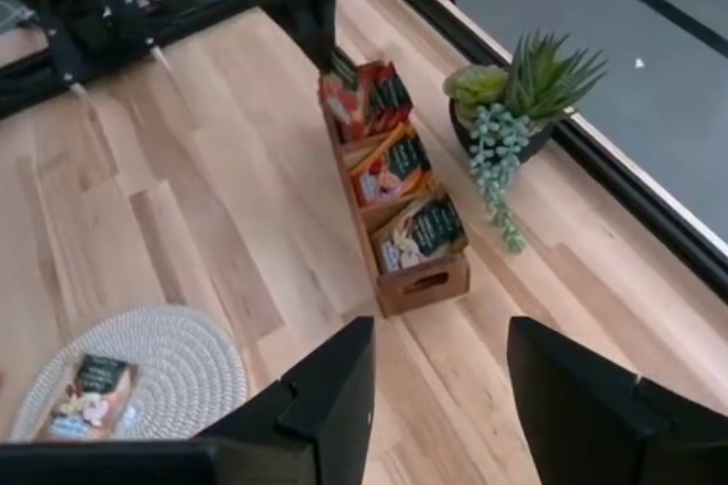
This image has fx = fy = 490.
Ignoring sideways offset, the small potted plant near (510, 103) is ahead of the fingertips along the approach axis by 13in.
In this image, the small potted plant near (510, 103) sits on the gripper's right.
